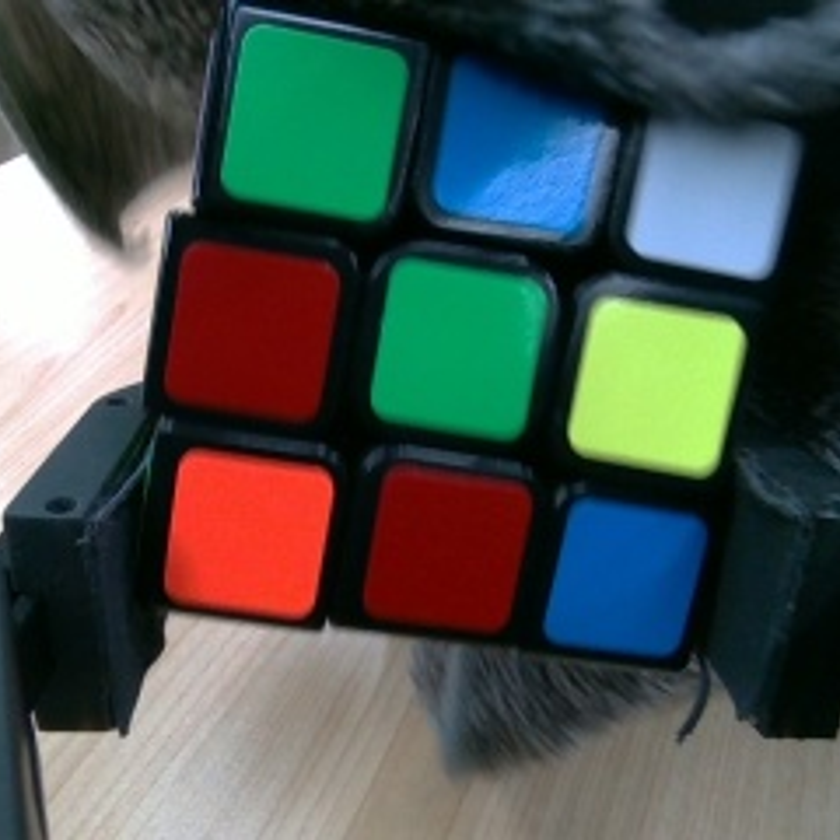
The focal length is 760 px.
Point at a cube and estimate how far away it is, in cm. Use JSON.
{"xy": [453, 344], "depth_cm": 7.7}
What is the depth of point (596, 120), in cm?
7.3
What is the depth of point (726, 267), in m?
0.075
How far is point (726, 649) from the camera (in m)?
0.079
